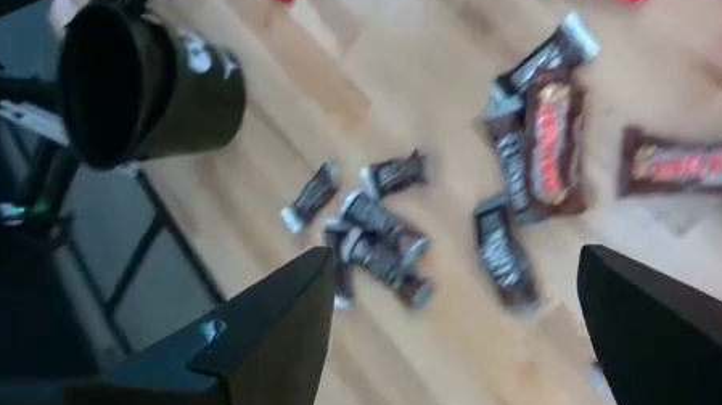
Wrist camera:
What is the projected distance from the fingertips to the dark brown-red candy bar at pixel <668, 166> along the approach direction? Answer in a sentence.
The dark brown-red candy bar at pixel <668, 166> is 7.3 inches ahead.
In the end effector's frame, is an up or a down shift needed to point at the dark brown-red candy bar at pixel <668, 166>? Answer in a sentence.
To aim directly at the dark brown-red candy bar at pixel <668, 166>, the end effector must shift, in its own frame, down.
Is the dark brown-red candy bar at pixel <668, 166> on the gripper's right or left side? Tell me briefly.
The dark brown-red candy bar at pixel <668, 166>? right.
